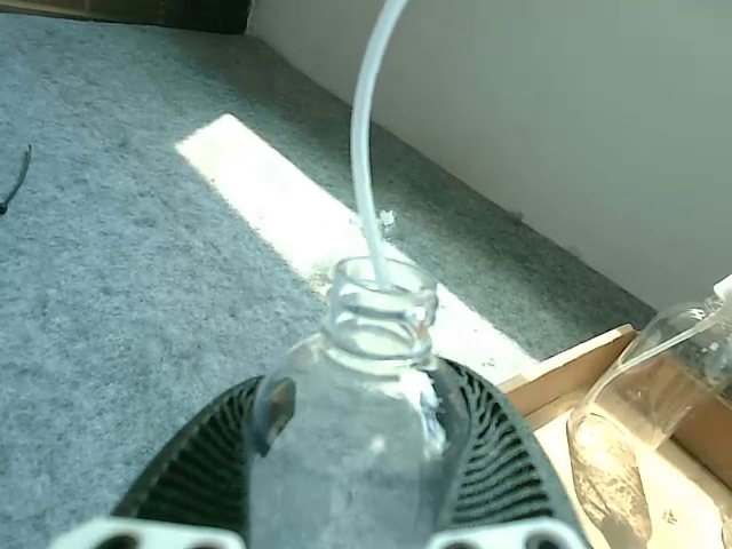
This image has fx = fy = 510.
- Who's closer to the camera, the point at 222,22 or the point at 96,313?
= point at 96,313
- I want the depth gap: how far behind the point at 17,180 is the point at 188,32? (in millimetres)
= 317
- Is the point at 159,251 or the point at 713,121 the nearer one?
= point at 159,251
